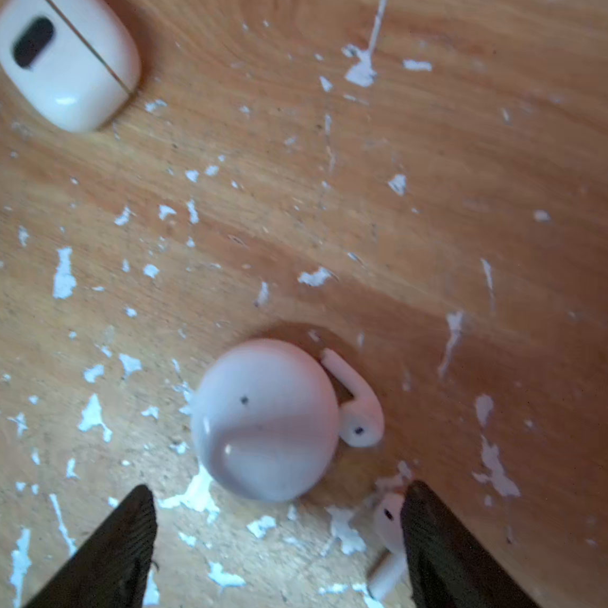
> How far am I from the earbud at (361, 428), measured at the fingertips? Reply in plain English.
About 4.1 centimetres from the earbud at (361, 428).
